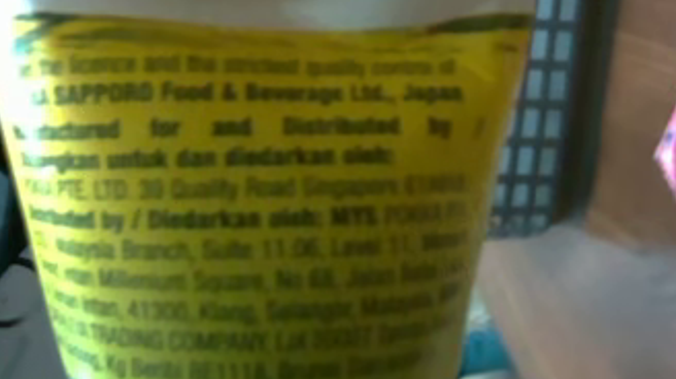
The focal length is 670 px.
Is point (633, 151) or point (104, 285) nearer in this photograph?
point (104, 285)

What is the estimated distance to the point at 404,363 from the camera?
0.063 metres

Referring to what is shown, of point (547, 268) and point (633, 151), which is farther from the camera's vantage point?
point (547, 268)

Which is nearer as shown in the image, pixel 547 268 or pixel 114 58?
pixel 114 58

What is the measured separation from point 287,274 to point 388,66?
0.064 ft

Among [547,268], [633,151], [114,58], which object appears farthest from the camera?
[547,268]

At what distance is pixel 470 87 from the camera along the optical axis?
0.197 feet

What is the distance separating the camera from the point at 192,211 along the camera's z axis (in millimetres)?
55

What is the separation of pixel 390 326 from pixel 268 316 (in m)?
0.011

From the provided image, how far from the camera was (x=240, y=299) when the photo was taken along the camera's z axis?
2.22 inches

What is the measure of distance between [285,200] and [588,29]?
692 millimetres

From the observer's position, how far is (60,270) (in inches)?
2.31

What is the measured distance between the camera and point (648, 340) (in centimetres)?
57.3

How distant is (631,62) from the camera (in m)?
0.627

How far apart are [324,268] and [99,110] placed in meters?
0.023

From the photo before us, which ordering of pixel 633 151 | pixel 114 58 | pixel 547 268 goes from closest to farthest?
1. pixel 114 58
2. pixel 633 151
3. pixel 547 268

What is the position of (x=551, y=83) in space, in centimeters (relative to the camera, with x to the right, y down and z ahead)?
(20.3, -10.2, 66.7)

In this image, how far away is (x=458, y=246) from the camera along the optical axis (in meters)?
0.064

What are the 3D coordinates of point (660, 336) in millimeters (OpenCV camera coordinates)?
(252, 116, 555)

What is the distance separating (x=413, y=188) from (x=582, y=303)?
67.5 centimetres

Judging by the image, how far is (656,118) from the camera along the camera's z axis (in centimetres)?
58.2

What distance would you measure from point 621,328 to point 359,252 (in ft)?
2.018

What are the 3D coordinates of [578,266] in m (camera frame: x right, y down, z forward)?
(0.238, 0.077, 0.698)
